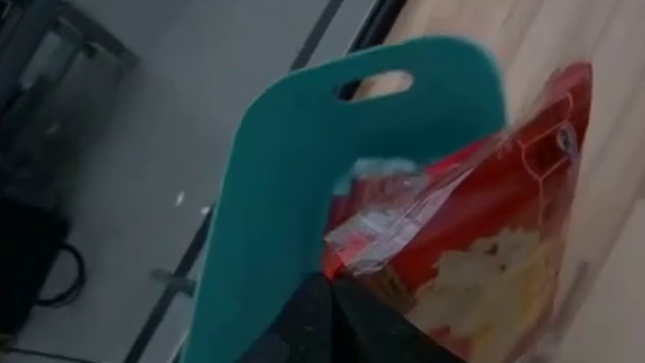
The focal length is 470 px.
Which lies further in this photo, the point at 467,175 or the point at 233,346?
the point at 233,346

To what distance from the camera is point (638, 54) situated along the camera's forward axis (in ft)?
1.18

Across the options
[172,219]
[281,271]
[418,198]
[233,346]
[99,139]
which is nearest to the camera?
[418,198]

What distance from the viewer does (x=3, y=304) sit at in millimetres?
1867

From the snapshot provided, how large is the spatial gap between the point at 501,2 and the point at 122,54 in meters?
2.58

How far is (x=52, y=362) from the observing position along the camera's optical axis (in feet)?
5.90

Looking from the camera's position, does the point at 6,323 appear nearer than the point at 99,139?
Yes

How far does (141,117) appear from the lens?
2.25m

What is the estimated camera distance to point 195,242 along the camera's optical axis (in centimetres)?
168.8

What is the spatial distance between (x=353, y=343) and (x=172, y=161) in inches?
79.13

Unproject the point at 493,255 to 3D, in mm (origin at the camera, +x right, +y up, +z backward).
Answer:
(45, -19, -124)

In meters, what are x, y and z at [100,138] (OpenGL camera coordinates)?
(-1.150, 0.224, -2.365)

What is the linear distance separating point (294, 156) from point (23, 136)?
2492 mm

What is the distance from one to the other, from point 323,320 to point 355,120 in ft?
0.96

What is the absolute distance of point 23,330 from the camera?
78.40 inches

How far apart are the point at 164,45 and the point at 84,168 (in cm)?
75.6

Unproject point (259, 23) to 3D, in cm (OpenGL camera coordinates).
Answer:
(-28.0, 68.6, -208.8)

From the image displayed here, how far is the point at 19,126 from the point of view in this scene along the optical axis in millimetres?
2310

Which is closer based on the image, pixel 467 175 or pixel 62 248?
pixel 467 175

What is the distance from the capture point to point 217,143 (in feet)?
6.14

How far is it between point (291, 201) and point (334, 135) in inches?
2.47

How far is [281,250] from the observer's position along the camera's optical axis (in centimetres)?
36.8

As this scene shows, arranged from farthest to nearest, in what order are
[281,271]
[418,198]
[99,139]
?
[99,139], [281,271], [418,198]
